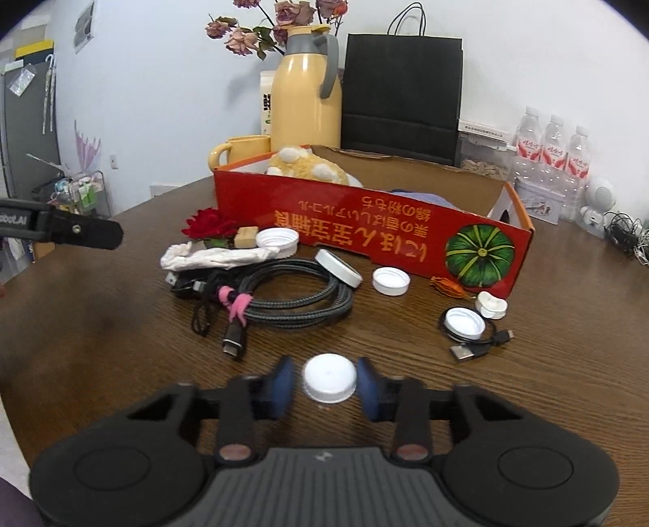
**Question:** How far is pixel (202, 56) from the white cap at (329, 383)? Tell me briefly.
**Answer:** Straight-line distance, pixel (202, 56) to the white cap at (329, 383): 111.9cm.

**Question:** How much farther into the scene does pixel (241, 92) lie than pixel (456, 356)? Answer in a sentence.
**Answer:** The additional distance from the camera to pixel (241, 92), beyond pixel (456, 356), is 57.7cm.

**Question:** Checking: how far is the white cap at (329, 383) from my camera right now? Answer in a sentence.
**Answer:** From the viewpoint of this photo, the white cap at (329, 383) is 14.0cm away.

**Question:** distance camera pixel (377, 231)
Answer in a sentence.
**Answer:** Pixel (377, 231) sits 25.8cm from the camera.

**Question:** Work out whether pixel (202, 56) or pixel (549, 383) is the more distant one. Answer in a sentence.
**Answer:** Comparing how far pixel (202, 56) and pixel (549, 383) are from the camera, the farther is pixel (202, 56).

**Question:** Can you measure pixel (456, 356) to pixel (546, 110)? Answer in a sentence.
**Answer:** Taking depth into account, pixel (456, 356) and pixel (546, 110) are 65.8cm apart.

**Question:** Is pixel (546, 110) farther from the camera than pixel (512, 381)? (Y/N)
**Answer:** Y

